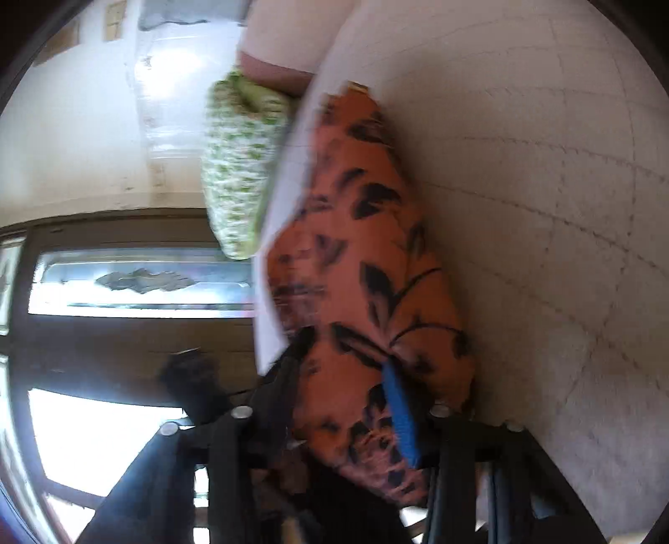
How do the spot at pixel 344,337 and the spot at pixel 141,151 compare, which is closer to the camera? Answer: the spot at pixel 344,337
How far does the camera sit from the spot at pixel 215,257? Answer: 117.8 cm
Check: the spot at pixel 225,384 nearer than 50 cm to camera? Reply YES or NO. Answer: NO
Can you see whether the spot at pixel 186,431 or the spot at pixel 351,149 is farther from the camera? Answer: the spot at pixel 351,149
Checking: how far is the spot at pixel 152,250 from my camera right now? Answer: 103.4 cm
